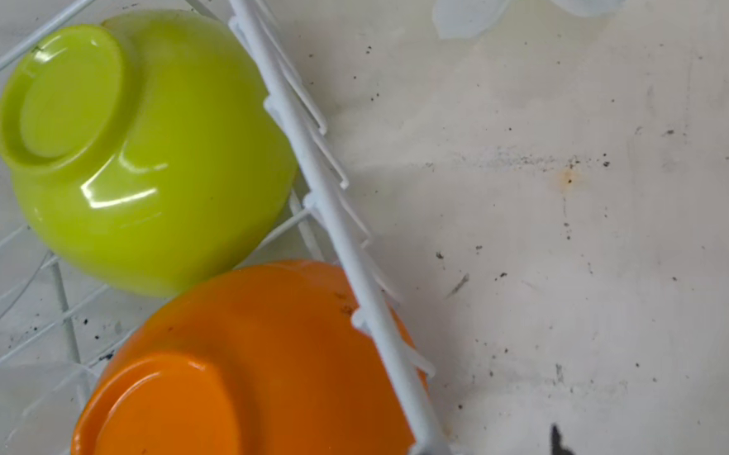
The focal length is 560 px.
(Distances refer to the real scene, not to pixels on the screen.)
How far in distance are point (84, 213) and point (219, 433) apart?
9.3cm

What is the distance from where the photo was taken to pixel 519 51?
229mm

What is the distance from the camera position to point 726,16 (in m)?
0.19

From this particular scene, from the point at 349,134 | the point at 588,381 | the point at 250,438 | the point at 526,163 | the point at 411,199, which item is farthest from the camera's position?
the point at 349,134

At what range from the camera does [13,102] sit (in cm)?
22.2

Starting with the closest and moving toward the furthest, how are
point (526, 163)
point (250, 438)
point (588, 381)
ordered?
point (250, 438), point (588, 381), point (526, 163)

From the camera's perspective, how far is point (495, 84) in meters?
0.23

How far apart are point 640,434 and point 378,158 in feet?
0.48

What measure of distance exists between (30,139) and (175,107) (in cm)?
5.1

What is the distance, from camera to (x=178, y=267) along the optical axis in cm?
22.2

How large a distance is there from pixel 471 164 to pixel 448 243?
3.2 cm

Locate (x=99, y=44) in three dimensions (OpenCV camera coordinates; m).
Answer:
(-0.086, -0.059, 0.207)

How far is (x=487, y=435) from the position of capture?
0.21 meters

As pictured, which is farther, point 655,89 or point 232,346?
point 655,89

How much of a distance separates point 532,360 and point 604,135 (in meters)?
0.09

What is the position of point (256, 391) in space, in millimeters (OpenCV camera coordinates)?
(-25, 39, 160)

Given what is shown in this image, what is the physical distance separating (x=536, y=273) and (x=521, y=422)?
50mm

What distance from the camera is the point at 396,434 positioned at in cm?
16.5

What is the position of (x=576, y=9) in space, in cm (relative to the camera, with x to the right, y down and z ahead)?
(9.2, -8.8, 22.1)

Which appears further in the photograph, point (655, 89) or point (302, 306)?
point (655, 89)

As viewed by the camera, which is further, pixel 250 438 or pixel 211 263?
pixel 211 263

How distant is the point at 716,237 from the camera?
0.18 m

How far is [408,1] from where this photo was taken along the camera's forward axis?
0.854ft
